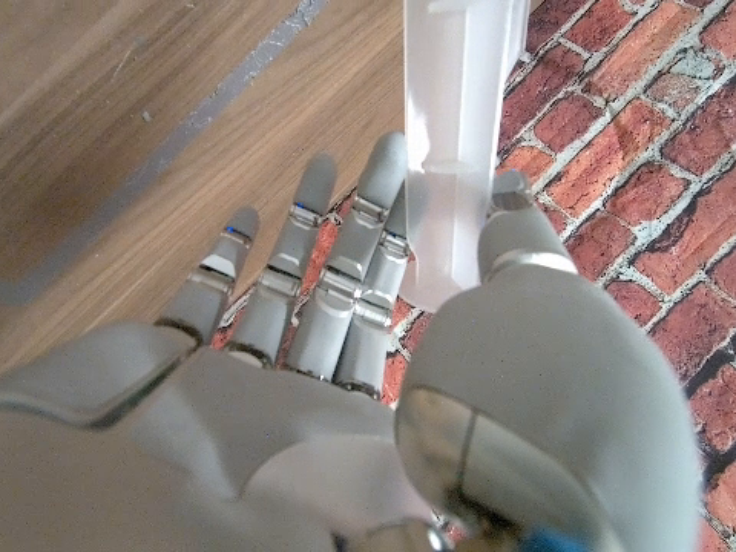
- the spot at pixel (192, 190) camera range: 0.332 m
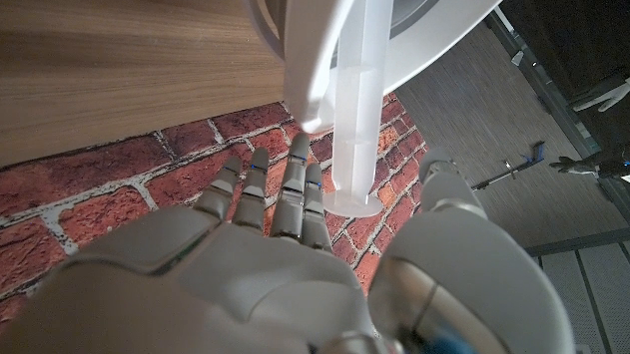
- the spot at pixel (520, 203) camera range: 1.611 m
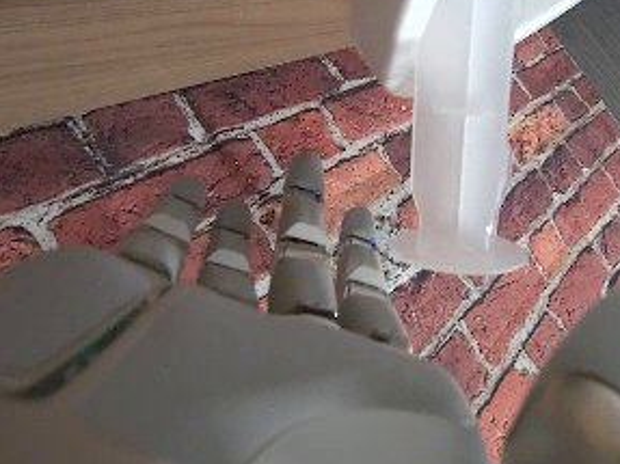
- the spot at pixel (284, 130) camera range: 0.511 m
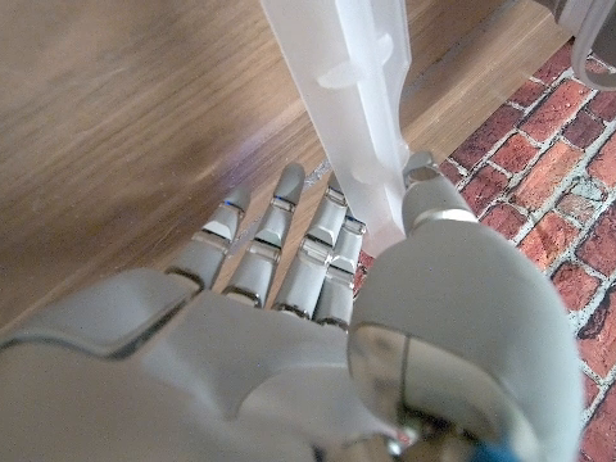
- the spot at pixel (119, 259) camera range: 0.199 m
